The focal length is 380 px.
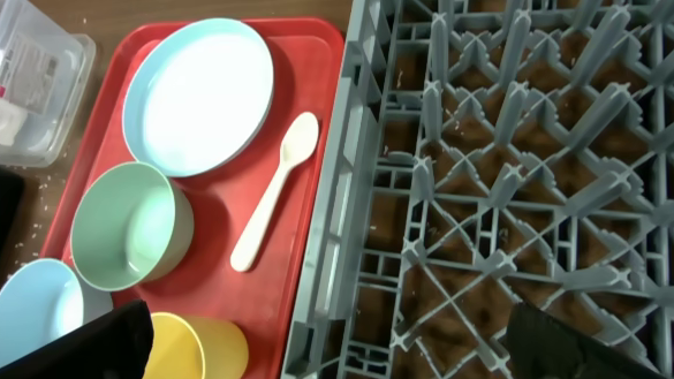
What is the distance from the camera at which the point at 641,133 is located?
0.274m

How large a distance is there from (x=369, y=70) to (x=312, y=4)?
168 mm

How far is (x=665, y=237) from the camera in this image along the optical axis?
0.252 meters

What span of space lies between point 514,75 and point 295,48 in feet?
0.707

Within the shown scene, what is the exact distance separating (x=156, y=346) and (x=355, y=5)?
0.970 feet

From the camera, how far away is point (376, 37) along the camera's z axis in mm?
302

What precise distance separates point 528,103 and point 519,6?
0.268 ft

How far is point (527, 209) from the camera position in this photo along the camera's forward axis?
0.280 meters

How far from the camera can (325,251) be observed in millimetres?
245

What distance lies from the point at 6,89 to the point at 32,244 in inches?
6.95

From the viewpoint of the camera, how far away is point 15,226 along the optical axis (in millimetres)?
441

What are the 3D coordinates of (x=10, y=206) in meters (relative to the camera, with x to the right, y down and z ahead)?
(-0.396, 0.021, 0.441)

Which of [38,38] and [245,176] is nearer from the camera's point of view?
[245,176]

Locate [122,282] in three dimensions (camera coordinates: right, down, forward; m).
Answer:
(-0.193, 0.084, 0.332)

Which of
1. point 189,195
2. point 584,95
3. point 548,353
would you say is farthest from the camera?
point 189,195

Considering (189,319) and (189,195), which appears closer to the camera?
(189,319)

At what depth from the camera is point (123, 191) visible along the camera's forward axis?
1.219ft

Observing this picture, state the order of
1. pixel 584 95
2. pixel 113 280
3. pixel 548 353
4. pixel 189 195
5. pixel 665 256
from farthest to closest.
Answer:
pixel 189 195 → pixel 113 280 → pixel 584 95 → pixel 665 256 → pixel 548 353

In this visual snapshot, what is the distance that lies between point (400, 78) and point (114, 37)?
15.54 inches

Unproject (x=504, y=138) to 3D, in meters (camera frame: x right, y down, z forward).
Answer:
(0.126, -0.039, 0.284)

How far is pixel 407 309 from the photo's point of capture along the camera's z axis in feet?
0.952

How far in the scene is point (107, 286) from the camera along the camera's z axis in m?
0.325
